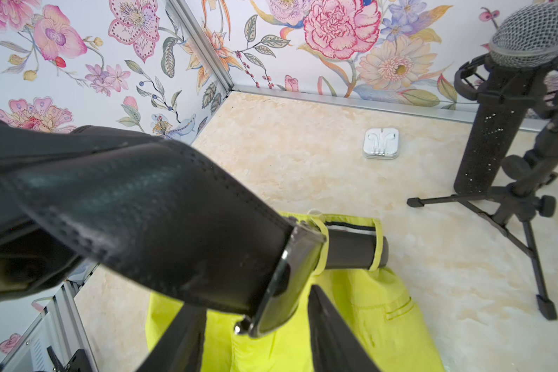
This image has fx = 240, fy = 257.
The Euclidean distance from the gripper fingertips to the small tripod is 0.320 m.
Relative to my fingers, the white earphone case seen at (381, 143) is on my right.
In the gripper's forward direction, the gap from the tips to the white earphone case measures 0.351 m.
